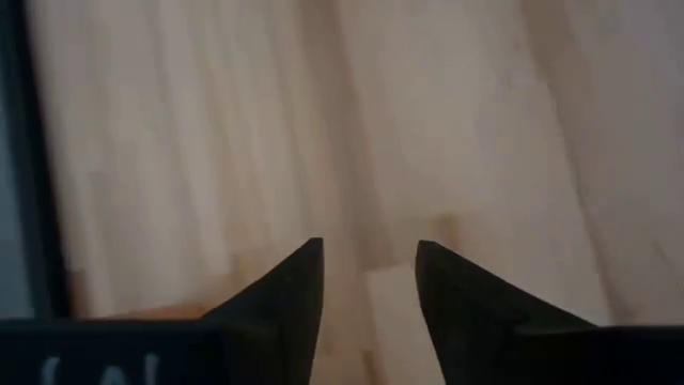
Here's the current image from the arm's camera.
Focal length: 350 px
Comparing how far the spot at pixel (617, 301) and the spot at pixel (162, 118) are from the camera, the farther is the spot at pixel (162, 118).
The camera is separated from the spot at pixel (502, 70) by 20.0 cm.
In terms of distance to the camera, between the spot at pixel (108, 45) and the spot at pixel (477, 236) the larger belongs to the spot at pixel (108, 45).
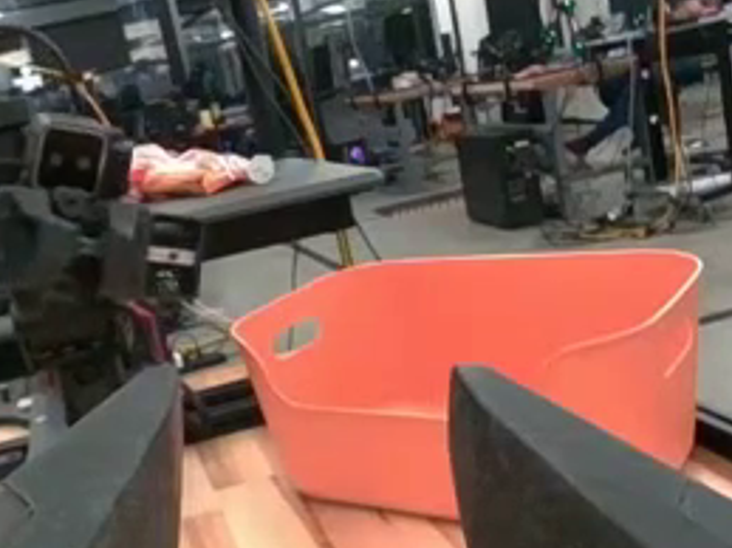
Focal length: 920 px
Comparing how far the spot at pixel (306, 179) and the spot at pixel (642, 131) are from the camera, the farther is the spot at pixel (642, 131).
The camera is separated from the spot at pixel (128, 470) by 7.5 cm.
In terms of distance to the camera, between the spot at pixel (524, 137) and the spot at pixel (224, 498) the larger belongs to the spot at pixel (524, 137).
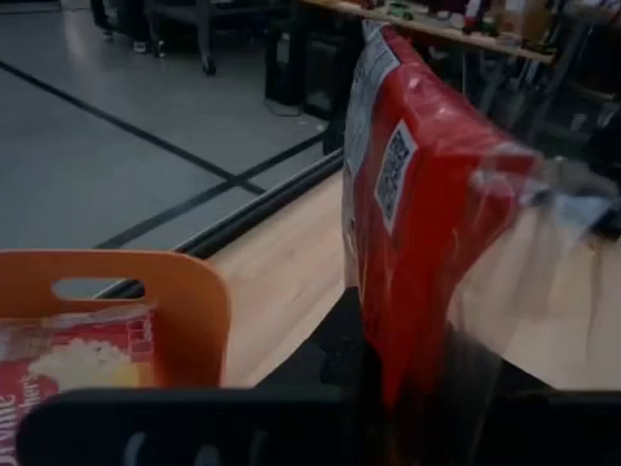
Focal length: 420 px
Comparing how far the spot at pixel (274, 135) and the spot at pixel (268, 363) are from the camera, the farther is the spot at pixel (274, 135).
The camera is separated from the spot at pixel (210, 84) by 327.5 cm.
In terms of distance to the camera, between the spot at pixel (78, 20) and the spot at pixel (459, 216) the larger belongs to the spot at pixel (78, 20).
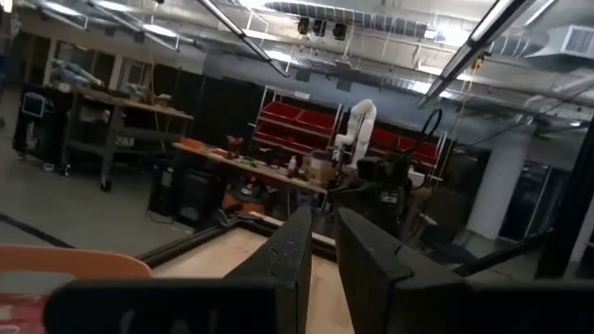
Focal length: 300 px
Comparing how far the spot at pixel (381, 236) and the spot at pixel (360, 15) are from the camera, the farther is the spot at pixel (360, 15).
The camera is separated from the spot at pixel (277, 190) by 304.7 cm.
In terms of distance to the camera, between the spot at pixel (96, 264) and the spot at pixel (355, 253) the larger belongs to the spot at pixel (96, 264).
